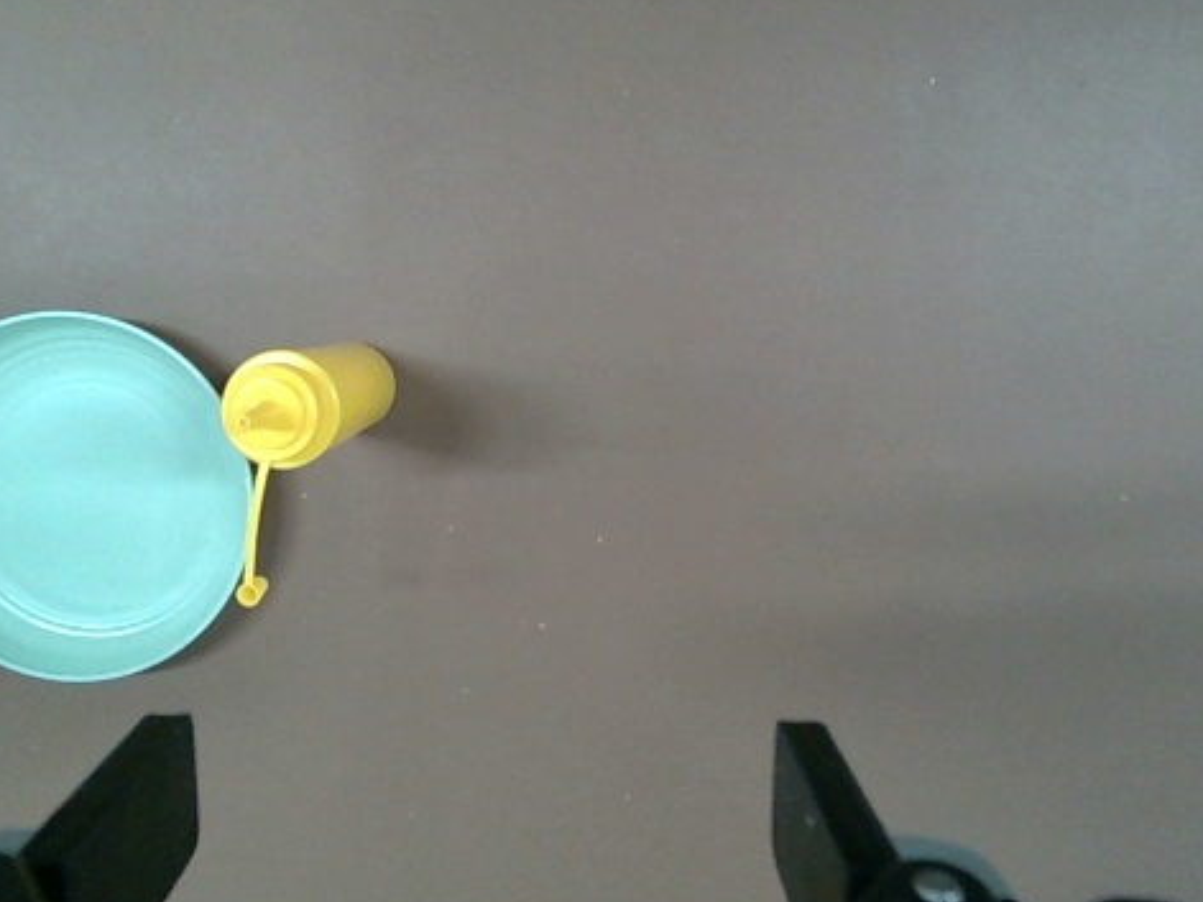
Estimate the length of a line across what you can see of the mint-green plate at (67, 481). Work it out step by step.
Physical span ~ 19.8 cm
Edge pixels: (67, 313), (67, 680)
Apparent span = 680 - 313 = 367 px
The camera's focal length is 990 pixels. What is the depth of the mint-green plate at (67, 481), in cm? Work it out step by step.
Distance = focal length * physical span / apparent span = 990 * 19.8 / 367 = 53.4 cm
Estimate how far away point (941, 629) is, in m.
0.54
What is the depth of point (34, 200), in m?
0.53
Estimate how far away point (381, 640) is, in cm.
54.6
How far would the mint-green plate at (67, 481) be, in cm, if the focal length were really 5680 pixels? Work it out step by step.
Distance = focal length * physical span / apparent span = 5680 * 19.8 / 367 = 306.4 cm
